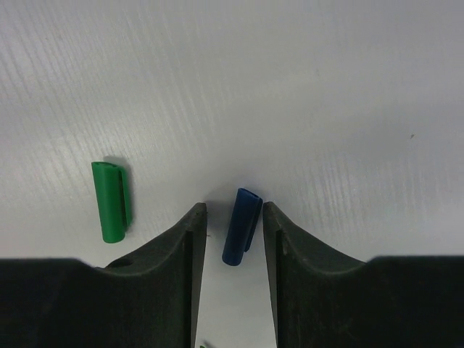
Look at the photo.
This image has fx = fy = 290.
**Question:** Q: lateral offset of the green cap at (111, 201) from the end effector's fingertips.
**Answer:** Left 2.4 inches

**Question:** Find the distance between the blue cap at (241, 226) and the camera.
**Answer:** 5.8 inches

